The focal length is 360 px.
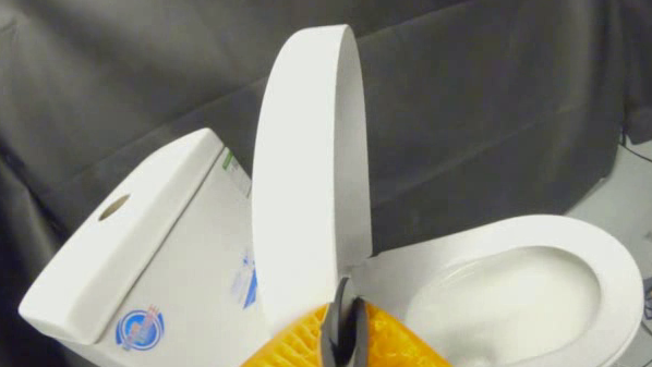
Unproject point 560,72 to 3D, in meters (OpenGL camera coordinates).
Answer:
(0.597, 0.324, -0.729)

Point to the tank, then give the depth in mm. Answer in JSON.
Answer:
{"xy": [135, 265], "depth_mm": 264}

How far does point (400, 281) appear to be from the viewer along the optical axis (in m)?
0.473

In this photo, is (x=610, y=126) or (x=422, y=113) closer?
(x=422, y=113)

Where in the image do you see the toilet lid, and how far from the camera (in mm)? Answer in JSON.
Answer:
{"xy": [311, 171], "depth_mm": 135}

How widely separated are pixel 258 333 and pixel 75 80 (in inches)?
23.13

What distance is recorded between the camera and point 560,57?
2.337 ft

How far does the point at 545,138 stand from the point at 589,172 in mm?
263

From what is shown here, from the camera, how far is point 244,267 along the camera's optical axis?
397 mm

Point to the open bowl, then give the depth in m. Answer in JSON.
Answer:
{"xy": [518, 297], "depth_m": 0.446}

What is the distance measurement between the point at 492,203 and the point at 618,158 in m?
0.597

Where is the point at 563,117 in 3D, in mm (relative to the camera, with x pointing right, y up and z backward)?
(622, 197, -778)

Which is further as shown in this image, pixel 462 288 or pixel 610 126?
pixel 610 126

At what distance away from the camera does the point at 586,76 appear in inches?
29.13

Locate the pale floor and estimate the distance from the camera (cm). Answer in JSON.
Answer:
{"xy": [632, 198], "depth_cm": 76.1}

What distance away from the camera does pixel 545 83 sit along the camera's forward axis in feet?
2.407

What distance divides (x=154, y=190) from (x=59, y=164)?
0.442 m

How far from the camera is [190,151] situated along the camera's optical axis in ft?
1.316

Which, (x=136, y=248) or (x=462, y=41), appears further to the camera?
(x=462, y=41)

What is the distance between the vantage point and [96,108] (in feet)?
1.819

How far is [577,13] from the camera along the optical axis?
66.5 centimetres
